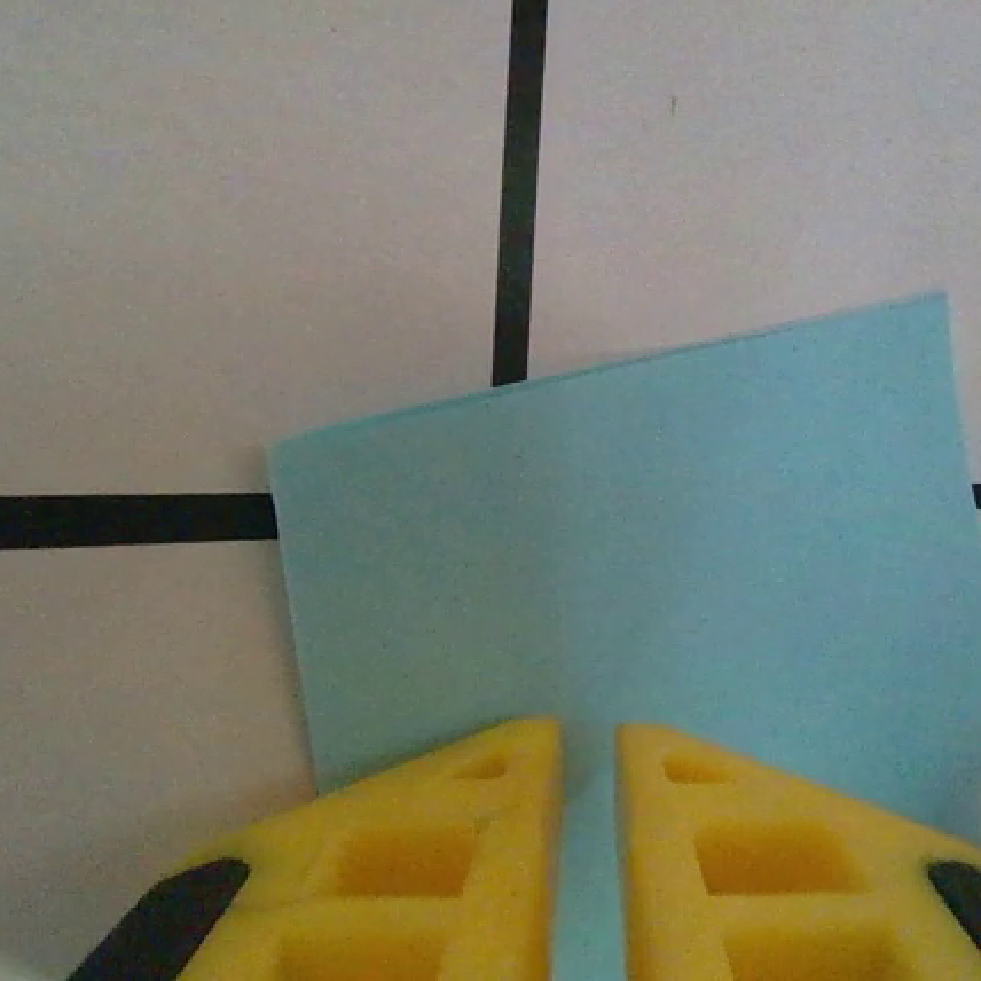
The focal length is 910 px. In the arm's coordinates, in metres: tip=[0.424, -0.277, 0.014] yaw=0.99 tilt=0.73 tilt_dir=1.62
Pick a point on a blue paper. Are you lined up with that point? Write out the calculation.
Blue paper: pixel (718, 539)
Spot straight below the gripper: (565, 757)
Offset right in the picture ≈ 0.022 m
Offset up in the picture ≈ 0.021 m
Picture right, in the arm's axes = (cos(yaw), sin(yaw)) = (cos(0.99), sin(0.99)) = (0.549, 0.836)
Picture up, in the arm's axes = (-sin(yaw), cos(yaw)) = (-0.836, 0.549)
Move = offset right · picture right + offset up · picture up = 0.022 · (0.549, 0.836) + 0.021 · (-0.836, 0.549) = (-0.005, 0.030) m
Target = tip + move = (0.424, -0.277) + (-0.005, 0.030) = (0.419, -0.247) m
Length of the move = √((-0.005)² + 0.030²) = 0.030 m
Lined up (within 0.02 m)? 0.030 ≥ 0.02, so no
